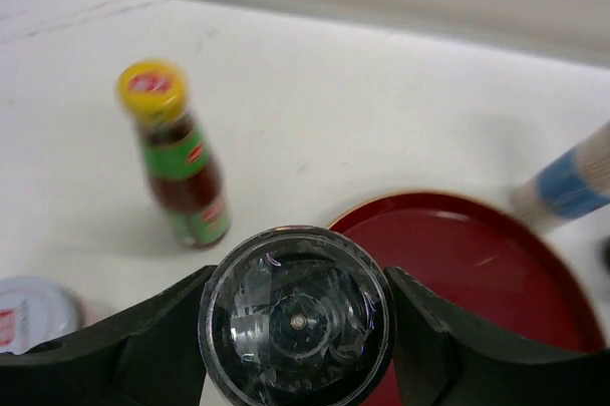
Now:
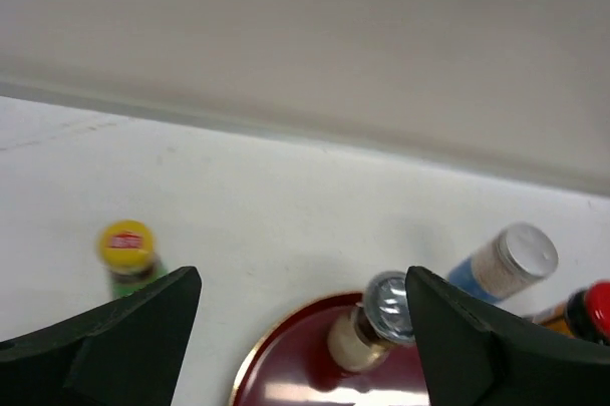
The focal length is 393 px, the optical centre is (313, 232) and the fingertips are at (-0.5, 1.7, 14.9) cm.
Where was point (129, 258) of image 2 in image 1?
[156, 105]
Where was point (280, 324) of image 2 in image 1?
[330, 227]
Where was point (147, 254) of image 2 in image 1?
[179, 100]
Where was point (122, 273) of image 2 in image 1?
[152, 128]
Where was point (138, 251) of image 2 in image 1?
[167, 95]
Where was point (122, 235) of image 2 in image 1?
[147, 76]
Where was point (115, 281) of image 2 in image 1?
[146, 143]
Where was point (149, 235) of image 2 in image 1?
[180, 81]
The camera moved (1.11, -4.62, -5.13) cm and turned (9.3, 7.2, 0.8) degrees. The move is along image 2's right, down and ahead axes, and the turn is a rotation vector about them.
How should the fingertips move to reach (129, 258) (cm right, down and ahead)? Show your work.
Same point in image 1: (156, 105)
Lens distortion: small
With the camera's turn undone = (156, 105) rotated by (-9.3, -7.2, -0.8) degrees = (101, 170)
Shift in y = 170 - 258 = -88 px
Pixels from centre = 170 - 232 = -62 px
Depth = (focal length × move down - pixels from centre × move ahead) / shift = (393 × (-4.62) - (-62) × (-5.13)) / (-88) = (-1815.66 - 318.06) / (-88) = -2133.72 / (-88) = 24.2 cm
Right of the camera ≈ -11.5 cm
Down from the camera ≈ 1.7 cm
Offset = (right, down, depth) - fingertips = (-11.5, 1.7, 24.2) - (-0.5, 1.7, 14.9) = (-11.0, 0.0, 9.3) cm
Between the fingers? no
